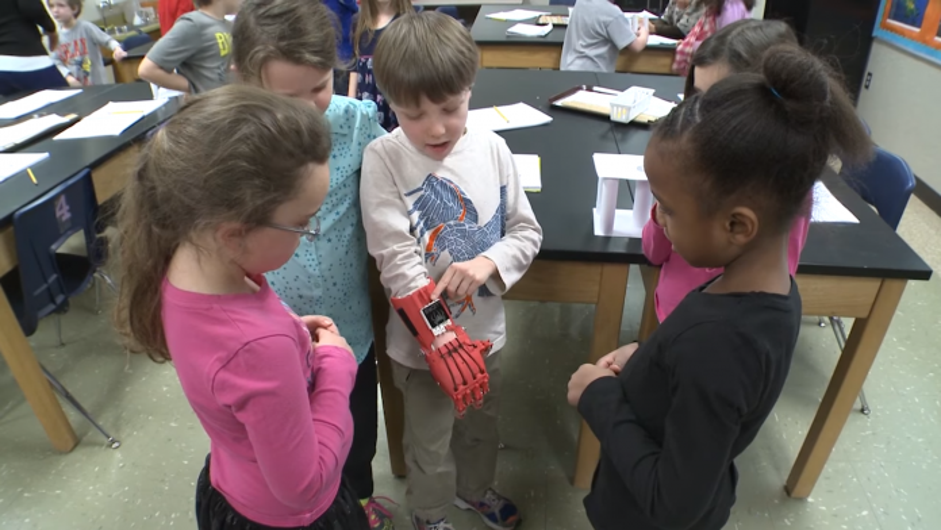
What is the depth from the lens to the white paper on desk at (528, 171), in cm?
146.9
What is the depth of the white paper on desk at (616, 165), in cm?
121.0
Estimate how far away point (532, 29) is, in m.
3.39
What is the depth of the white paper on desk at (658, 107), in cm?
196.8
